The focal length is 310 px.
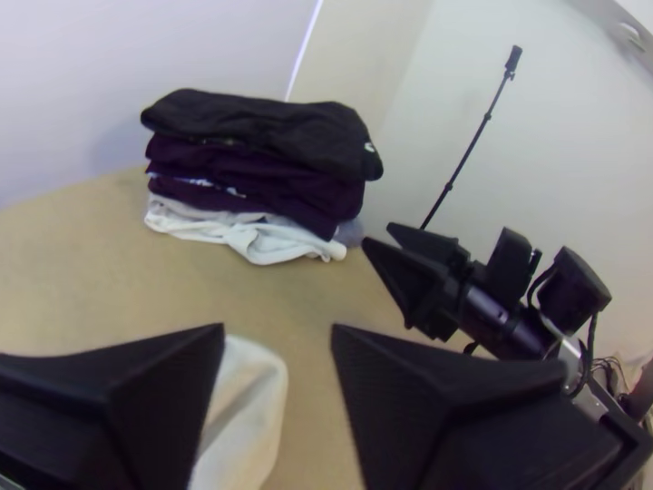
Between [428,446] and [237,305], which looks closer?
[428,446]

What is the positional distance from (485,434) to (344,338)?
63mm

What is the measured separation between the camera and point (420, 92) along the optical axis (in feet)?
5.02

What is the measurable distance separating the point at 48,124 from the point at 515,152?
1787 mm

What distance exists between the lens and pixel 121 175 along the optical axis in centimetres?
45.5

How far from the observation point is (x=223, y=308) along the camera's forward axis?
0.35m

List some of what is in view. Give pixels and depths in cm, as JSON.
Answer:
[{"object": "t-shirt", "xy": [248, 408], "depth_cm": 26.8}]

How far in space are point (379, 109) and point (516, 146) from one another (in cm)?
76.3

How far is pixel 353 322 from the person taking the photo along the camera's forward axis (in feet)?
1.36

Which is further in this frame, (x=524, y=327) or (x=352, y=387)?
(x=524, y=327)

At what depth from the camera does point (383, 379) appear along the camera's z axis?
0.232 ft

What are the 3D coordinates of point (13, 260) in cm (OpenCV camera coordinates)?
(-38.6, 1.8, 24.2)

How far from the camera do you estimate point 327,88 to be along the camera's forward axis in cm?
108.6

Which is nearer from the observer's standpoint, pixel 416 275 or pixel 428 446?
pixel 428 446

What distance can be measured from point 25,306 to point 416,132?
1784mm

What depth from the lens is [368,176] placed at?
1.421 feet

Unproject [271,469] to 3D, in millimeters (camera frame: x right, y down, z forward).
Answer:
(-41, 204, 229)

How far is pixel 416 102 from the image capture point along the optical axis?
5.131ft
